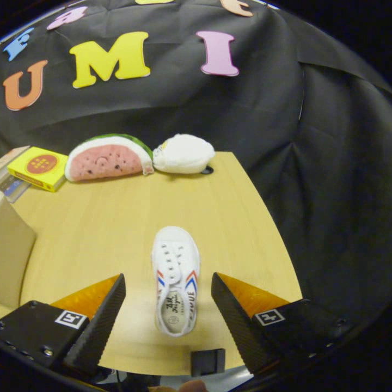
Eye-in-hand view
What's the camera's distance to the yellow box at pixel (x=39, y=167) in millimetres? Approximately 442 millimeters.
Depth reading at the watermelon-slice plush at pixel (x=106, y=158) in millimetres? Approximately 466 millimeters.
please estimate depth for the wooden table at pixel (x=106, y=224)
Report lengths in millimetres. Approximately 370 millimeters.
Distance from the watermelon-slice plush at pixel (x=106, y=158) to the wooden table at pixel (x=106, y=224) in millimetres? Approximately 236 millimeters.
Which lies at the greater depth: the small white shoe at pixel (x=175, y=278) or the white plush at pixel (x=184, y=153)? The white plush.
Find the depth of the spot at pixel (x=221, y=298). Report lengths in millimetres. Approximately 115 millimeters.
